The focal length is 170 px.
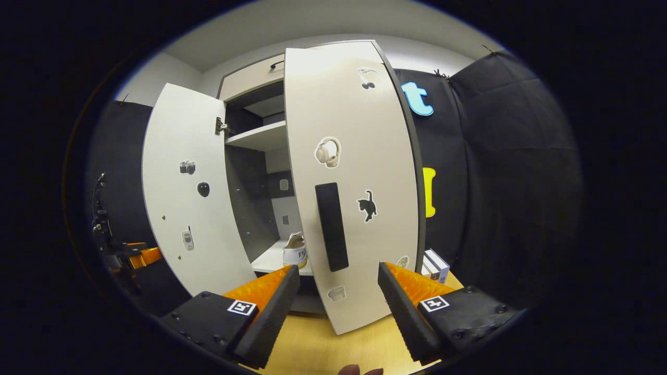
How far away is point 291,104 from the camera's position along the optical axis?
26.2cm

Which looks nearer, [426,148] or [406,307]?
[406,307]

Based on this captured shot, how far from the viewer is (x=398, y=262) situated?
0.358 meters

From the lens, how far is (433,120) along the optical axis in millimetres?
802

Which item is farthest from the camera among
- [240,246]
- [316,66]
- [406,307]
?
[240,246]

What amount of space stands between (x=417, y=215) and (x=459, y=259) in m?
0.983

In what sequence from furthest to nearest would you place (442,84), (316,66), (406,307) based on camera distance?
(442,84)
(316,66)
(406,307)

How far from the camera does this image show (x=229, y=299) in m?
0.064

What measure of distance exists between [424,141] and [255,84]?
0.891 meters

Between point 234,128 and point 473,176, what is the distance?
124.6cm

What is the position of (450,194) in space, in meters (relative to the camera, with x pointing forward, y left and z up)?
(0.847, -0.709, -0.019)

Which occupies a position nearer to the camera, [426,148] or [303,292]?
[303,292]

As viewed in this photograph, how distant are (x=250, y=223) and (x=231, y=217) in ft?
0.364

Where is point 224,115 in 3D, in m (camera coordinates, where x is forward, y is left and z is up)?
(0.387, 0.343, 0.269)

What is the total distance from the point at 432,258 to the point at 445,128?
33.27 inches

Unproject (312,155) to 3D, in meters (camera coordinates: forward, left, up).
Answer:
(0.281, 0.038, 0.071)

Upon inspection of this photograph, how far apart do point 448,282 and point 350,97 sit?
96.9 centimetres

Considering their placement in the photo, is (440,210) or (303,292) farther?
(440,210)

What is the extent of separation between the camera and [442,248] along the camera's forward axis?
888 mm

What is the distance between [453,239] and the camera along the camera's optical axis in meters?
0.874

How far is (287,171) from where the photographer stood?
67.9 centimetres

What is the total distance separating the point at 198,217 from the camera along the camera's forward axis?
0.919 feet

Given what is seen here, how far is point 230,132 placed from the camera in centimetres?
42.8
